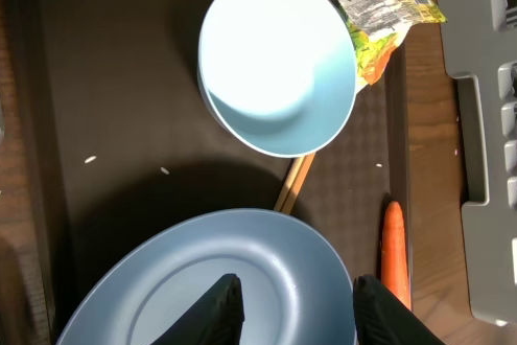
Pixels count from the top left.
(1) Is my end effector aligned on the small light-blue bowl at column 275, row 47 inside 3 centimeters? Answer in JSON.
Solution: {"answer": false}
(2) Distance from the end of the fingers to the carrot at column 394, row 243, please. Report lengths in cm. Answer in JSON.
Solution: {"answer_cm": 25.6}
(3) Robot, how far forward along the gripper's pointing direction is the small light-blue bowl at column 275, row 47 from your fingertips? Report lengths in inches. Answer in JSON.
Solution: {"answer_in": 8.2}
